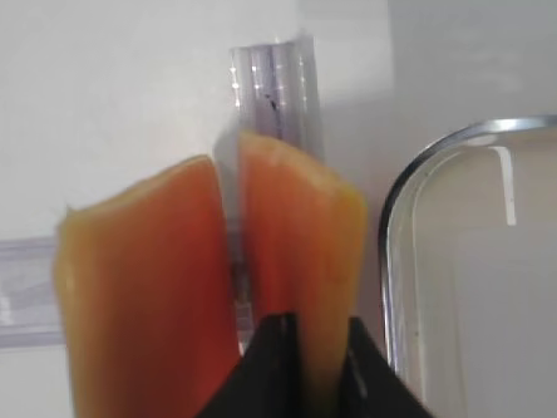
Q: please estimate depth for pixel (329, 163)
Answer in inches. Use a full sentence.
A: From the viewpoint of this photo, pixel (329, 163) is 6.8 inches away.
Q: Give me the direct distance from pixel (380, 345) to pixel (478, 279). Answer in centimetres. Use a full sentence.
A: Going straight from pixel (380, 345) to pixel (478, 279) covers 3.6 centimetres.
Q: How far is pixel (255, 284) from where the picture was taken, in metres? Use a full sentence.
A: The range from the camera to pixel (255, 284) is 0.169 metres.
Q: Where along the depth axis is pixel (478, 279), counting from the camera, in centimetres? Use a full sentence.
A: The distance between the lens and pixel (478, 279) is 17.9 centimetres.
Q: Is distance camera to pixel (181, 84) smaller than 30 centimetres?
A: Yep.
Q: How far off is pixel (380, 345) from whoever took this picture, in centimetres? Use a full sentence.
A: Pixel (380, 345) has a depth from the camera of 18.7 centimetres.
